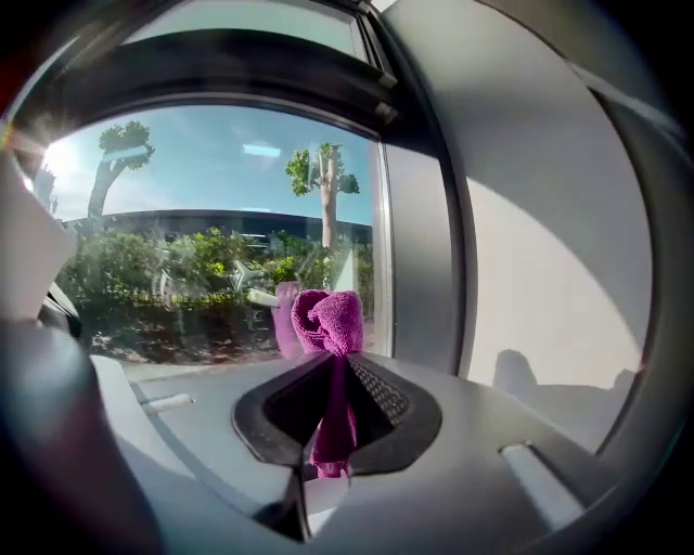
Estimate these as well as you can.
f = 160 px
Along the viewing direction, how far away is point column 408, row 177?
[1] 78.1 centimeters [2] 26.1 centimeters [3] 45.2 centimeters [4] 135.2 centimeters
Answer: 2
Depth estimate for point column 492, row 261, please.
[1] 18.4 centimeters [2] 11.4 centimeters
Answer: 1
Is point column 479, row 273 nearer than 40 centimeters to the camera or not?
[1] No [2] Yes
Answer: 2
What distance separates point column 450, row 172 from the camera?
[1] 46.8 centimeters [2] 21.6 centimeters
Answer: 2
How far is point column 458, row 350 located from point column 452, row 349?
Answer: 1.4 centimeters
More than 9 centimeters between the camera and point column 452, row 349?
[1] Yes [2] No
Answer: 1
